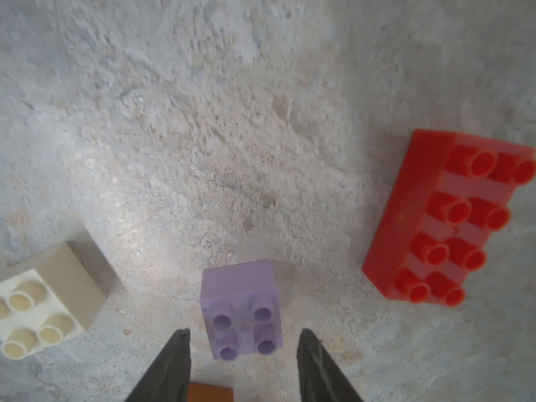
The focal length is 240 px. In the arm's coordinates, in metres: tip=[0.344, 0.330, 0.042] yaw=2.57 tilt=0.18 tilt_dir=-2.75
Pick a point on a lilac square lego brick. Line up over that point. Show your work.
Lilac square lego brick: pixel (239, 310)
Where the gripper would land: (242, 334)
Error right in the image ~ 0.000 m
Error up in the image ~ 0.012 m
Image right, in the arm's axes = (cos(yaw), sin(yaw)) = (cos(2.57), sin(2.57)) = (-0.841, 0.541)
Image up, in the arm's axes = (-sin(yaw), cos(yaw)) = (-0.541, -0.841)
Move = error right * image right + error up * image up = 0.000 * (-0.841, 0.541) + 0.012 * (-0.541, -0.841) = (-0.006, -0.010) m
Goal = tip + move = (0.344, 0.330) + (-0.006, -0.010) = (0.338, 0.320) m
Distance to move = sqrt((-0.006)**2 + (-0.010)**2) = 0.012 m
Already lined up (within 0.02 m)? 0.012 < 0.02, so yes
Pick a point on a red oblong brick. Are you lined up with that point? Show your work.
Red oblong brick: pixel (446, 218)
Where the gripper would land: (242, 334)
Error right in the image ~ 0.074 m
Error up in the image ~ 0.048 m
Image right, in the arm's axes = (cos(yaw), sin(yaw)) = (cos(2.57), sin(2.57)) = (-0.841, 0.541)
Image up, in the arm's axes = (-sin(yaw), cos(yaw)) = (-0.541, -0.841)
Move = error right * image right + error up * image up = 0.074 * (-0.841, 0.541) + 0.048 * (-0.541, -0.841) = (-0.088, 0.000) m
Goal = tip + move = (0.344, 0.330) + (-0.088, 0.000) = (0.256, 0.330) m
Distance to move = sqrt((-0.088)**2 + 0.000**2) = 0.088 m
Lined up (within 0.02 m)? 0.088 >= 0.02, so no
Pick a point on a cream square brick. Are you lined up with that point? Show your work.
Cream square brick: pixel (34, 303)
Where the gripper would land: (242, 334)
Error right in the image ~ -0.076 m
Error up in the image ~ 0.020 m
Image right, in the arm's axes = (cos(yaw), sin(yaw)) = (cos(2.57), sin(2.57)) = (-0.841, 0.541)
Image up, in the arm's axes = (-sin(yaw), cos(yaw)) = (-0.541, -0.841)
Move = error right * image right + error up * image up = -0.076 * (-0.841, 0.541) + 0.020 * (-0.541, -0.841) = (0.053, -0.058) m
Goal = tip + move = (0.344, 0.330) + (0.053, -0.058) = (0.397, 0.272) m
Distance to move = sqrt(0.053**2 + (-0.058)**2) = 0.079 m
Lined up (within 0.02 m)? 0.079 >= 0.02, so no
